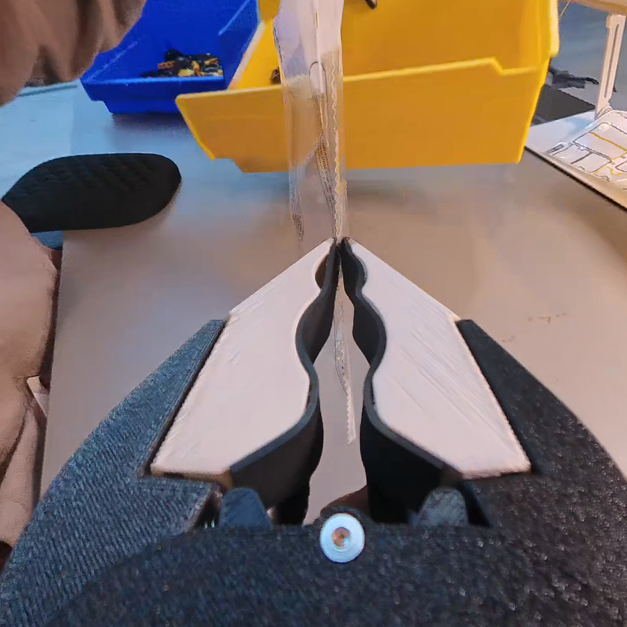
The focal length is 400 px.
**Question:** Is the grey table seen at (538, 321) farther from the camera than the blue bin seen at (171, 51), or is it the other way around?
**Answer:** the blue bin

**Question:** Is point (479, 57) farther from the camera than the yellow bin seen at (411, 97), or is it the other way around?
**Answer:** point (479, 57)

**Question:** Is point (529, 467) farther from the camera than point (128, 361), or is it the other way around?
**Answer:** point (128, 361)

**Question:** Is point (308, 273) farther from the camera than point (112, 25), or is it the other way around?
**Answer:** point (112, 25)

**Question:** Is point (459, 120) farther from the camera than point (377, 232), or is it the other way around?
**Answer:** point (377, 232)

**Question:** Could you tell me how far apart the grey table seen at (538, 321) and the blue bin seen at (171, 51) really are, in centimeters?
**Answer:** 76.0 cm

